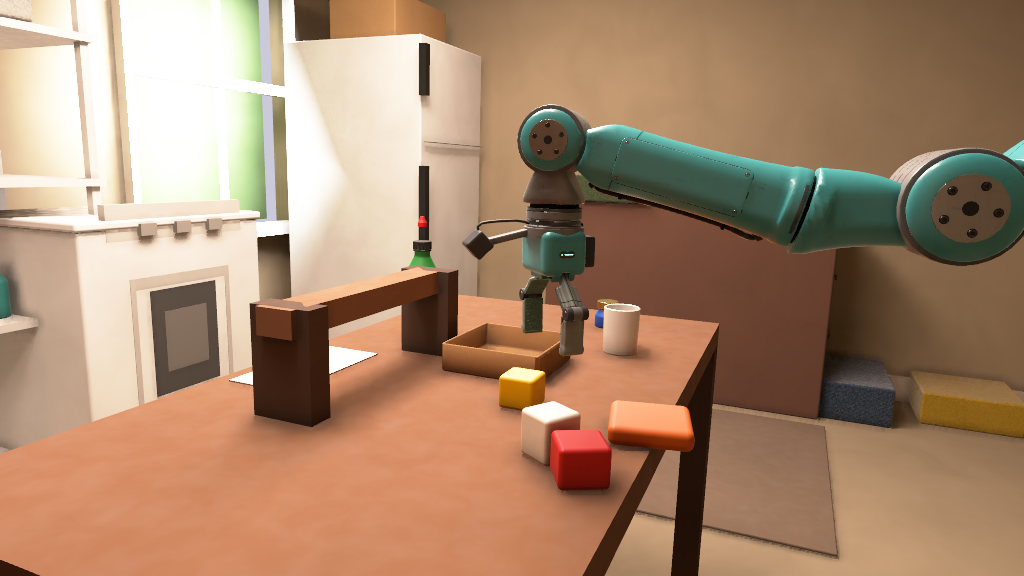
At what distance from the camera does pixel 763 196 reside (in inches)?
26.00

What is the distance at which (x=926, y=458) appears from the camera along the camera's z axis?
2.661 metres

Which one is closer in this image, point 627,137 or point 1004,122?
point 627,137

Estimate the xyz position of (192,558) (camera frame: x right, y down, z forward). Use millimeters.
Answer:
(-285, 242, 593)

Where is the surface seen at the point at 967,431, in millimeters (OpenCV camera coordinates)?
(2032, 640, 2960)

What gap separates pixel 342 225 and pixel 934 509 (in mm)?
2976

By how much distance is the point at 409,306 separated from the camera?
1.254 meters

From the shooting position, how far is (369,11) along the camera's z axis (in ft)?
11.444

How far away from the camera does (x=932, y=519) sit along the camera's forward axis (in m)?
2.185

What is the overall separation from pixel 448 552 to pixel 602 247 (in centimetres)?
278.8

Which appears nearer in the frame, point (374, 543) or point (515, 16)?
point (374, 543)

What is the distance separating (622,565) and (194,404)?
1.351m

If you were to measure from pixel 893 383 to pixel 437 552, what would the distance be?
133.08 inches

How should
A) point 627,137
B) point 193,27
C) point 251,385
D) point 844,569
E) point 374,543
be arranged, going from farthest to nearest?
point 193,27, point 844,569, point 251,385, point 627,137, point 374,543

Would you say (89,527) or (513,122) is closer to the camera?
(89,527)

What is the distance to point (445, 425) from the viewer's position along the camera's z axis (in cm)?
91.3

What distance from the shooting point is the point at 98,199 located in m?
2.332

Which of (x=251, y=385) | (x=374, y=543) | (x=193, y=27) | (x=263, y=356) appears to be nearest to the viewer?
(x=374, y=543)

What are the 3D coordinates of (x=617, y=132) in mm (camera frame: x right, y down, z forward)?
(111, -163, 697)

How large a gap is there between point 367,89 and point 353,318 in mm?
2764

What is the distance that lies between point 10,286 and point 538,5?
9.575 ft

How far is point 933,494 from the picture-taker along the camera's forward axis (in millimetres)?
2358

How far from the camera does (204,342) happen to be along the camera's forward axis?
2511mm
